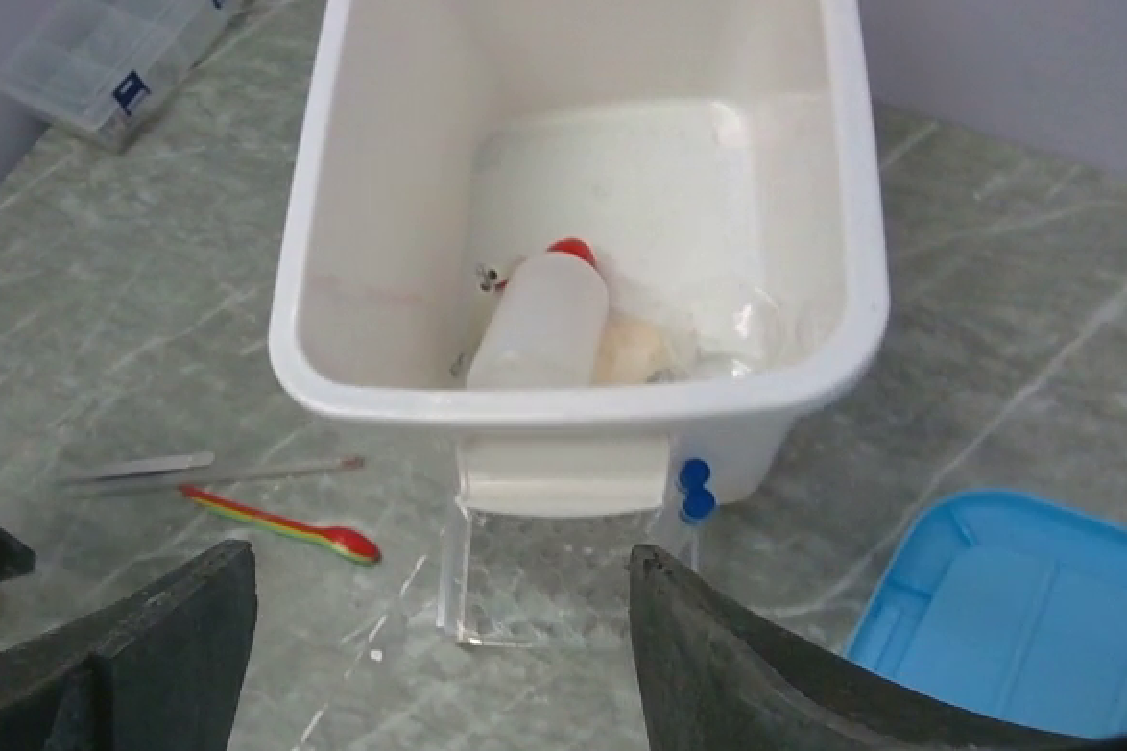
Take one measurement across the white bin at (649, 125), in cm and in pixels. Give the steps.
Real size ≈ 23.2 cm
Opposite edges: (281, 258), (884, 258)
Apparent size = 884 − 281 = 603 px
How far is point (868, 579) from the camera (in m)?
0.417
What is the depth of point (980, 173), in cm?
48.4
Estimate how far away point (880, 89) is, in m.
0.513
